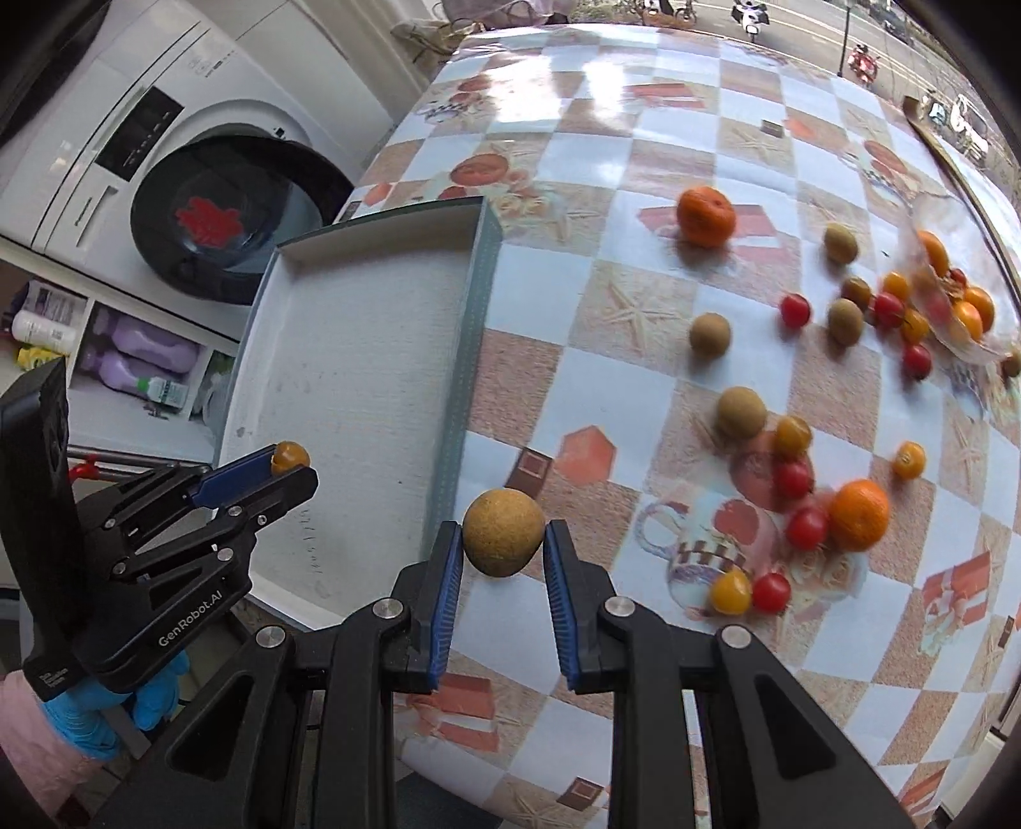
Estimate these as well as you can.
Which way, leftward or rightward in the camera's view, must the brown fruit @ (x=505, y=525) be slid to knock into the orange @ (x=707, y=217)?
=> rightward
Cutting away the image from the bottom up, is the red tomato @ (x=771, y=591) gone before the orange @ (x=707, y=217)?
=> yes
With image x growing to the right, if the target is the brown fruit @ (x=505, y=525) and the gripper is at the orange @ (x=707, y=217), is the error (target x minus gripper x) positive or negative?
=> negative
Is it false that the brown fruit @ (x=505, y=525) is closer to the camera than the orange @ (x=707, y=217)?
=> no
